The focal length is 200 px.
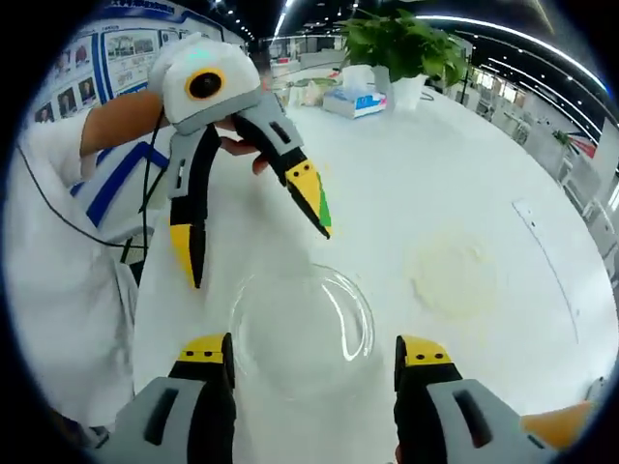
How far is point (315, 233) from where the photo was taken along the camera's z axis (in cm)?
20.8

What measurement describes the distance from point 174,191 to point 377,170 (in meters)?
0.253

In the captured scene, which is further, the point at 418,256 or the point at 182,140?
the point at 418,256

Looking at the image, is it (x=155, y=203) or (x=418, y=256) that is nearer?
(x=418, y=256)

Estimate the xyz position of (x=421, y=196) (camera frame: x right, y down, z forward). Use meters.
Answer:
(0.134, -0.055, 0.241)

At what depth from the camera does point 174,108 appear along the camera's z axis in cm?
9.8

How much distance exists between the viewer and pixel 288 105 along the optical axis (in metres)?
0.490

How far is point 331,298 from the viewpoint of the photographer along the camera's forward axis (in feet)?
0.545

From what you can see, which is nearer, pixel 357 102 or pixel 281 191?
pixel 281 191

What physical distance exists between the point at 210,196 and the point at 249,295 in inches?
6.49

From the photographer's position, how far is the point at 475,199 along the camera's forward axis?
0.795 ft

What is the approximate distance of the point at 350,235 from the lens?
0.206 m

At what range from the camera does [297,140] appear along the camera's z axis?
0.146 m

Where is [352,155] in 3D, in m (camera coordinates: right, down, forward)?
(0.053, -0.133, 0.303)

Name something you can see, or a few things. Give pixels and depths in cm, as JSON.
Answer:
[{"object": "white table", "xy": [464, 184], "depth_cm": 26.4}]

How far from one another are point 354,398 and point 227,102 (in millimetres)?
238

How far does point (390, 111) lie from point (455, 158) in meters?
0.248

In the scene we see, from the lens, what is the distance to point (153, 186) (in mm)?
1611
